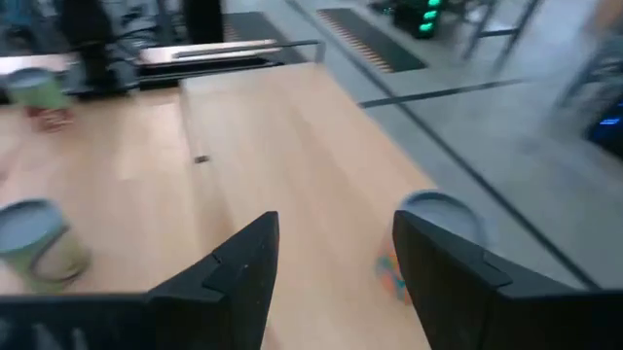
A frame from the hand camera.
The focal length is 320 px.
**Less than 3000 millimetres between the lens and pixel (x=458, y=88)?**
yes

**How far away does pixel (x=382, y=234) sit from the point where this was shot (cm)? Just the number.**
26.6

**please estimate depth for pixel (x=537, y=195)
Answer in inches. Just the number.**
70.0

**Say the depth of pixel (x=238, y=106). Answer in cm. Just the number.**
37.6

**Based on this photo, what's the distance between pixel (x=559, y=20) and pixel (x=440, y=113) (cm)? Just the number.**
306.3

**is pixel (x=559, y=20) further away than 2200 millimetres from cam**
yes

